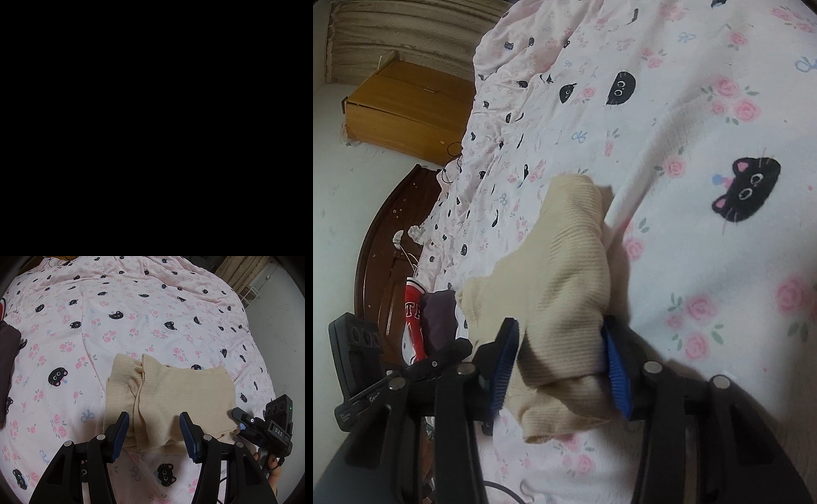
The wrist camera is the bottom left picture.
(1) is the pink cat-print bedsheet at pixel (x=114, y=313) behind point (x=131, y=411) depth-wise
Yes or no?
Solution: Yes.
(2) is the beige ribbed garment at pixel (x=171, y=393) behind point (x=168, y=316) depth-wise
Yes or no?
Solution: No.
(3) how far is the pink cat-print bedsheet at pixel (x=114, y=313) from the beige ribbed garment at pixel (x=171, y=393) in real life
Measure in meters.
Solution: 0.212m.
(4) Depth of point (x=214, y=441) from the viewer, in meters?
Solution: 0.070m.
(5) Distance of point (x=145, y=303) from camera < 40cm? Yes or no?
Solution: Yes.
